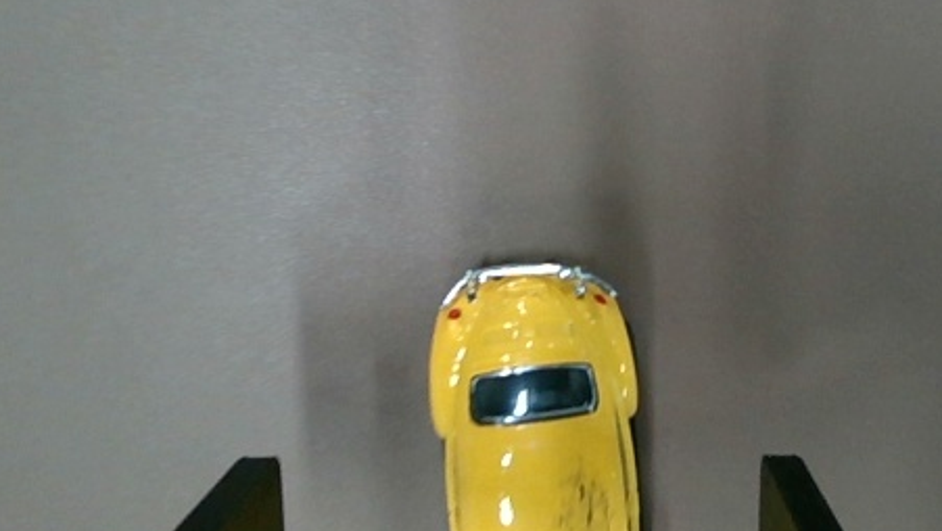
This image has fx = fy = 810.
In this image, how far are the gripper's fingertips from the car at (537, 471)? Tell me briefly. About 0.6 cm from the car at (537, 471).
